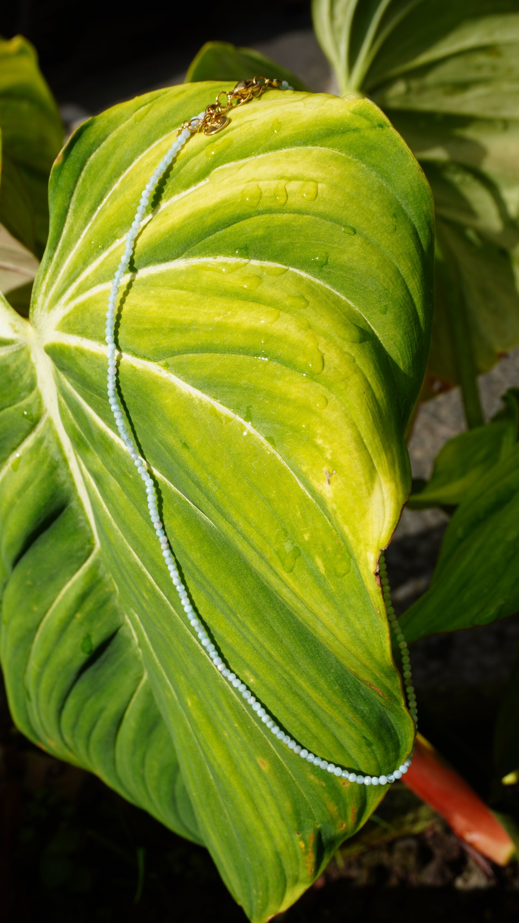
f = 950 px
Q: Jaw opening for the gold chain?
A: 0.006 m.
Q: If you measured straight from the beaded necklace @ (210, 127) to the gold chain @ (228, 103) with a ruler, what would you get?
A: 0.009 m.
